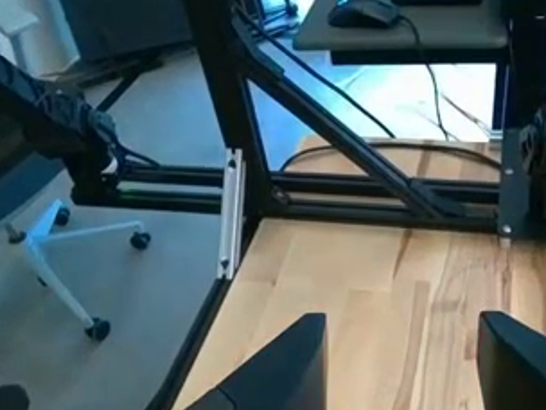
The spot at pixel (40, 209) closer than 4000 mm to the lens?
yes
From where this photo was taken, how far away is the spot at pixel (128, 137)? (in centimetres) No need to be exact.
280 cm
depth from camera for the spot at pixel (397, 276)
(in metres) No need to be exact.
0.66 m
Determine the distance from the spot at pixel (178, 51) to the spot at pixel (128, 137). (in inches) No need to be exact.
34 in
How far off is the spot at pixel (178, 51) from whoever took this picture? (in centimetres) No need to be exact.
346 cm
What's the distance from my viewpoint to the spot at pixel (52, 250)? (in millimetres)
2205 mm
